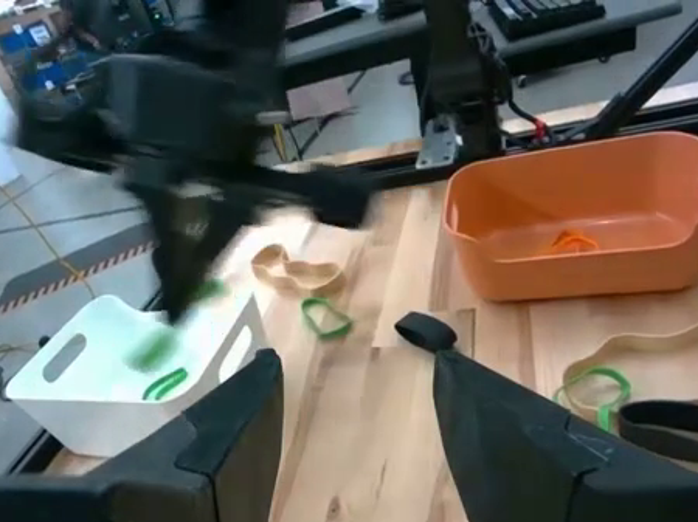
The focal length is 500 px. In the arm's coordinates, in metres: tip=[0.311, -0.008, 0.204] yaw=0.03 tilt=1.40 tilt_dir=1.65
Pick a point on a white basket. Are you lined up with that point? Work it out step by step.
White basket: at (84, 401)
Going straight down, the gripper lands: below the image
Gap right in the image ≈ -0.222 m
Gap up in the image ≈ 0.189 m
Image right, in the arm's axes = (cos(yaw), sin(yaw)) = (cos(0.03), sin(0.03)) = (1.000, 0.030)
Image up, in the arm's axes = (-sin(yaw), cos(yaw)) = (-0.030, 1.000)
Move = gap right * image right + gap up * image up = -0.222 * (1.000, 0.030) + 0.189 * (-0.030, 1.000) = (-0.228, 0.182) m
Goal = tip + move = (0.311, -0.008) + (-0.228, 0.182) = (0.083, 0.174) m
Distance to move = sqrt((-0.228)^2 + 0.182^2) = 0.292 m
Lined up (within 0.02 m)? 0.292 >= 0.02, so no
